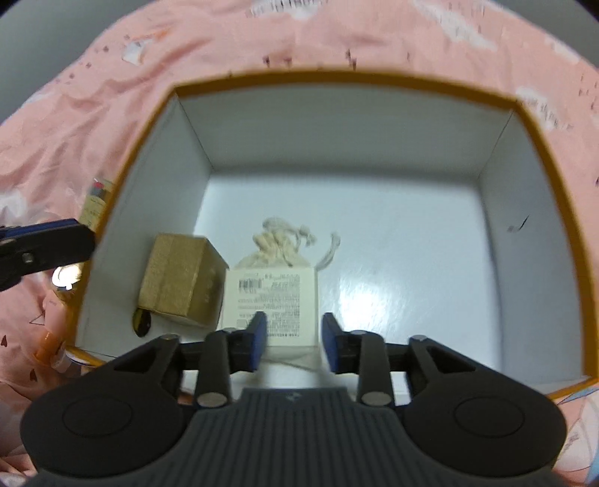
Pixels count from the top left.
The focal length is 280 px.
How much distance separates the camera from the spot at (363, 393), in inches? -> about 2.4 in
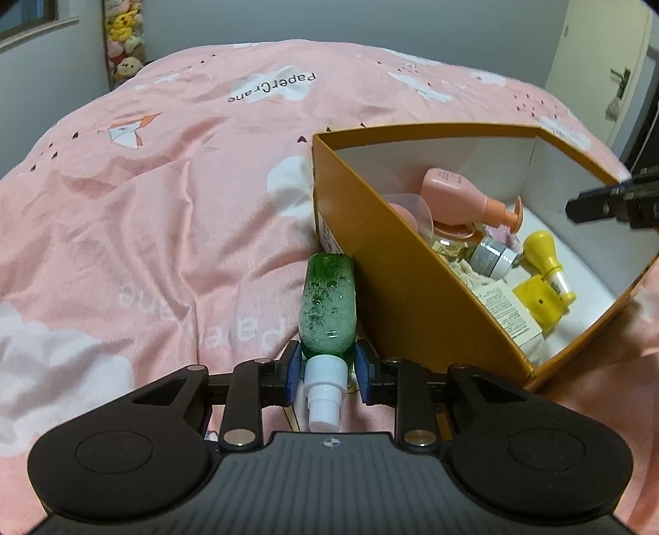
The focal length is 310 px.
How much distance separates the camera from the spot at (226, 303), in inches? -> about 8.6 in
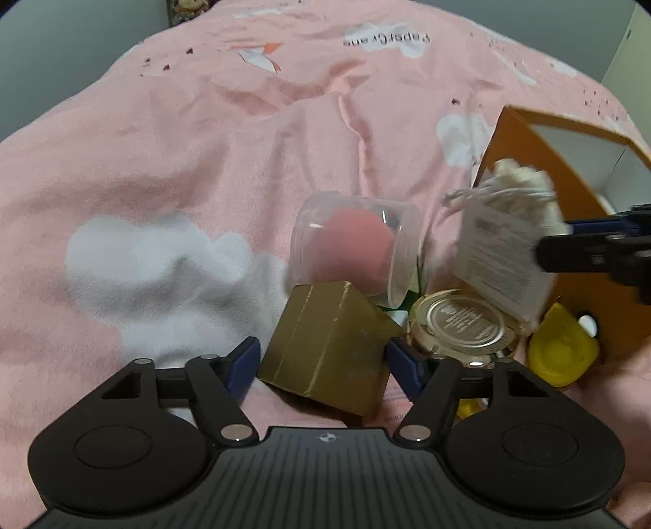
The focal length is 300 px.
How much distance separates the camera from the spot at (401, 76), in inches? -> about 12.4 in
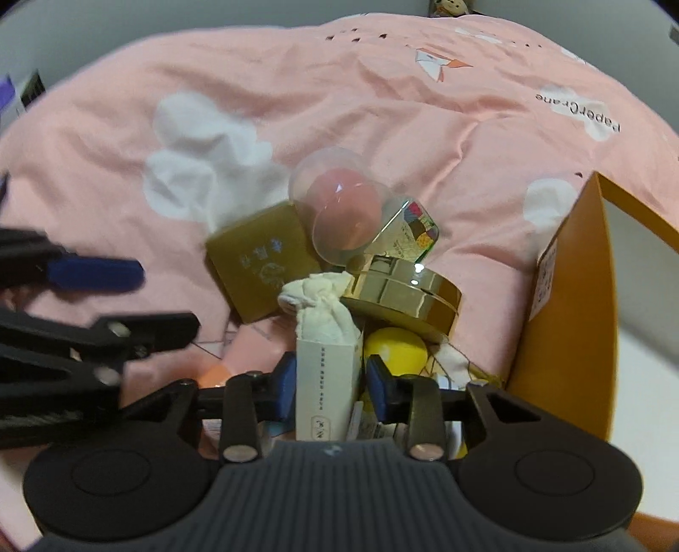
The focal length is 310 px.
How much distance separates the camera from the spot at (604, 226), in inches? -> about 5.0 in
